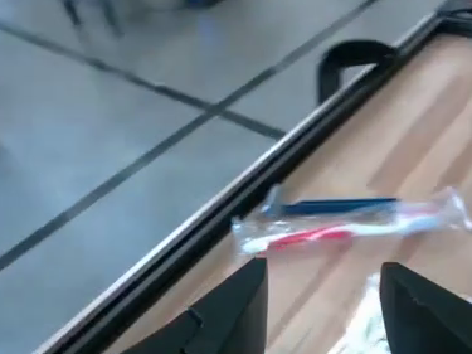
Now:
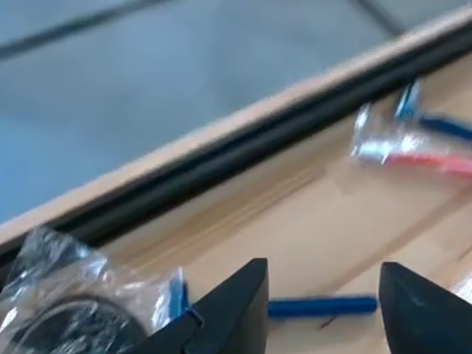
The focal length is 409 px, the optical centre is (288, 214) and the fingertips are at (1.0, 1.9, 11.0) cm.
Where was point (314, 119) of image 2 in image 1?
[201, 237]
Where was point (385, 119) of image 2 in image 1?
[260, 221]
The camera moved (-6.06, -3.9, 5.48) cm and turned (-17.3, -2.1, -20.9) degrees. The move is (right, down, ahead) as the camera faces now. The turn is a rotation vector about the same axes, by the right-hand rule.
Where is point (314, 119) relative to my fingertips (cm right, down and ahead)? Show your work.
In image 1: (201, 237)
Lens distortion: small
Without the rotation = (201, 237) rotated by (17.3, 2.1, 20.9) degrees = (234, 83)
Parallax in x = 234 - 314 = -80 px
Pixels from centre = 234 - 288 = -54 px
Depth = (focal length · move right - pixels from centre · move ahead) / parallax = (409 · (-6.06) - (-54) · 5.48) / (-80) = (-2478.54 - (-295.92)) / (-80) = -2182.62 / (-80) = 27.3 cm
Right of the camera = (x - centre x) · depth / focal length = (314 - 288) · 27.3 / 409 = 1.7 cm
Down from the camera = (y - centre y) · depth / focal length = (119 - 214) · 27.3 / 409 = -6.3 cm
From the fingertips = (right, down, depth) - fingertips = (1.7, -6.3, 27.3) - (1.0, 1.9, 11.0) = (0.7, -8.2, 16.3) cm
If I closed now, would that point be between the fingertips? no
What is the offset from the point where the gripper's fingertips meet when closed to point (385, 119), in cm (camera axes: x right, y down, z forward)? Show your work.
In image 1: (260, 221)
Lens distortion: small
Without the rotation = (260, 221) rotated by (17.3, 2.1, 20.9) degrees = (296, 89)
Parallax in x = 296 - 385 = -89 px
Pixels from centre = 296 - 288 = 8 px
Depth = (focal length · move right - pixels from centre · move ahead) / parallax = (409 · (-6.06) - 8 · 5.48) / (-89) = (-2478.54 - 43.84) / (-89) = -2522.38 / (-89) = 28.3 cm
Right of the camera ≈ 6.8 cm
Down from the camera ≈ -6.7 cm
From the fingertips = (right, down, depth) - fingertips = (6.8, -6.7, 28.3) - (1.0, 1.9, 11.0) = (5.8, -8.6, 17.3) cm
If I closed now, would that point be between the fingertips? no
